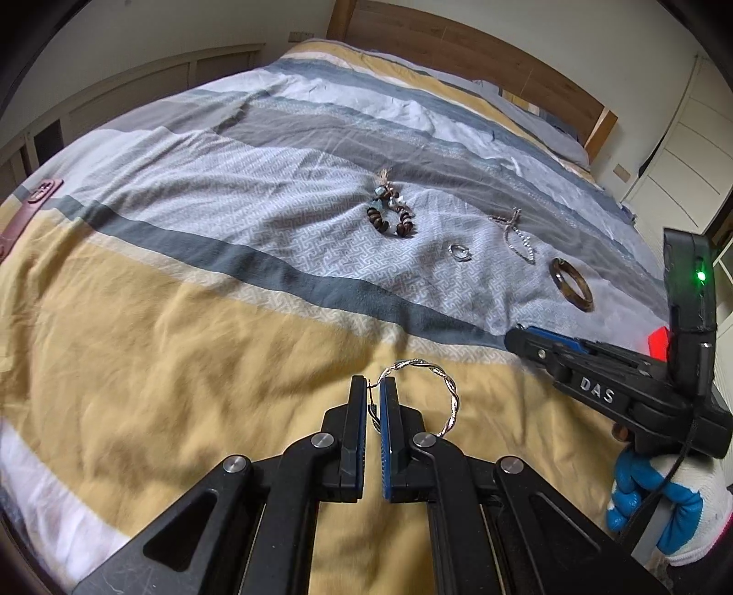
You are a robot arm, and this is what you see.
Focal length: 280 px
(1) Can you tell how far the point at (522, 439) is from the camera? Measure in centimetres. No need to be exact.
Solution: The z-distance from the camera to the point at (522, 439) is 15 cm.
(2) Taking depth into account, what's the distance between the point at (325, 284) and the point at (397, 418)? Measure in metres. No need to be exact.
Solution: Taking depth into account, the point at (325, 284) and the point at (397, 418) are 0.11 m apart.
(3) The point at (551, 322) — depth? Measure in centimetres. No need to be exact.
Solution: Along the camera's viewing axis, the point at (551, 322) is 23 cm out.
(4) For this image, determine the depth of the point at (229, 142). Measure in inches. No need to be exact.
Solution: The distance between the lens and the point at (229, 142) is 10 in.
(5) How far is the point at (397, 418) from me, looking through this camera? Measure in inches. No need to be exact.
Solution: The camera sees the point at (397, 418) at a depth of 3 in.
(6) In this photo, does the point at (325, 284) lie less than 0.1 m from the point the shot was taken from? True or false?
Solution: False
